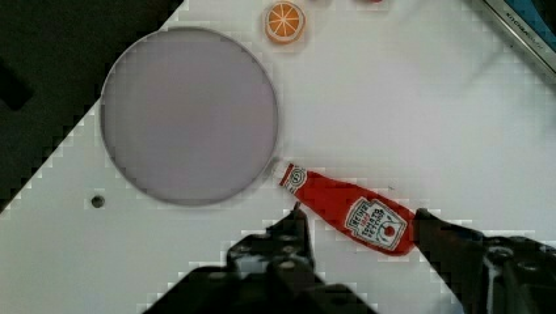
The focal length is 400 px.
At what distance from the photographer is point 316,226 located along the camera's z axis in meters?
0.572

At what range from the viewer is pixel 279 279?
102mm

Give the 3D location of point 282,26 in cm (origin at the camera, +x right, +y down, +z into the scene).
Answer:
(-0.2, -17.8, 57.2)

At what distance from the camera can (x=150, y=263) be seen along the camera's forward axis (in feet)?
1.861

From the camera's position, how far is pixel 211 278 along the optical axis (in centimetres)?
10.2

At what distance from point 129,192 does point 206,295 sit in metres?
0.514

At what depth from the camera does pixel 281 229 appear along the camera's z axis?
0.137 m

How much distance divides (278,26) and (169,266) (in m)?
0.371

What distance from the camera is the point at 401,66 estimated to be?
582 millimetres

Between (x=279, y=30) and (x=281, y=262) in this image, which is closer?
(x=281, y=262)

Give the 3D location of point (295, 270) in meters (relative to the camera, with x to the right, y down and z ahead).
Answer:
(0.003, 0.031, 0.108)

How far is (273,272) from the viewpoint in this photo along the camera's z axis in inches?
4.17

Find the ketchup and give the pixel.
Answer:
(348, 209)

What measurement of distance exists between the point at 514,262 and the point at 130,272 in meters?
0.546

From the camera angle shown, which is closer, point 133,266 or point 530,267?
point 530,267

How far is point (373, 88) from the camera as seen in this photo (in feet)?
1.899

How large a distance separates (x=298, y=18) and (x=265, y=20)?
0.046 m
